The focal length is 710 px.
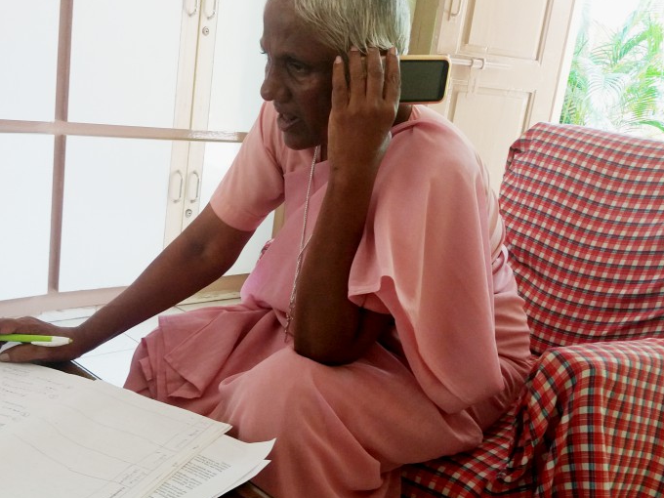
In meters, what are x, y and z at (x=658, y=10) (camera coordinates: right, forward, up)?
(2.24, 5.04, 1.64)

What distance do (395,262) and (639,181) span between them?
667mm

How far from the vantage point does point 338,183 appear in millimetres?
895

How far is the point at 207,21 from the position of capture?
8.27ft

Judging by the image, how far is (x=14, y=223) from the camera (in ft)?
7.48

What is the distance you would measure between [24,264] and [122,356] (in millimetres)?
508

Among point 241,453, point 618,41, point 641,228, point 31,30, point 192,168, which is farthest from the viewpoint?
point 618,41

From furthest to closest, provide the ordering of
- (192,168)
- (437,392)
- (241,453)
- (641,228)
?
(192,168) → (641,228) → (437,392) → (241,453)

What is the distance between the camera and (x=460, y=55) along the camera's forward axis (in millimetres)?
2717

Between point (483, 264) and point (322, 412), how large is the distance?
0.27 meters

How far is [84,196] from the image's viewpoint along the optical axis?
2.41 m

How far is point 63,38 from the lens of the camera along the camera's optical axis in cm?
226

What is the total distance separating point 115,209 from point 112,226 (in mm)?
62

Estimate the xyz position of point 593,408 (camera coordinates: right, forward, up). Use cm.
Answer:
(31, 87, -19)

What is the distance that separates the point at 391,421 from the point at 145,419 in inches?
12.5

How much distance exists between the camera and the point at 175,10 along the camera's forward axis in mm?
2431

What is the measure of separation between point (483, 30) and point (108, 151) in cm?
148

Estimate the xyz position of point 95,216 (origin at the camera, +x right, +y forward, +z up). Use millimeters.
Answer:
(-838, 2458, 116)

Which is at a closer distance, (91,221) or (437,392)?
(437,392)

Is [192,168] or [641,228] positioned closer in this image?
[641,228]

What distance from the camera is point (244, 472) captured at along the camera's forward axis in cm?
67

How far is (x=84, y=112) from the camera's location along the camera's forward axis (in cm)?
233

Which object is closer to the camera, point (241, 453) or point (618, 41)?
point (241, 453)
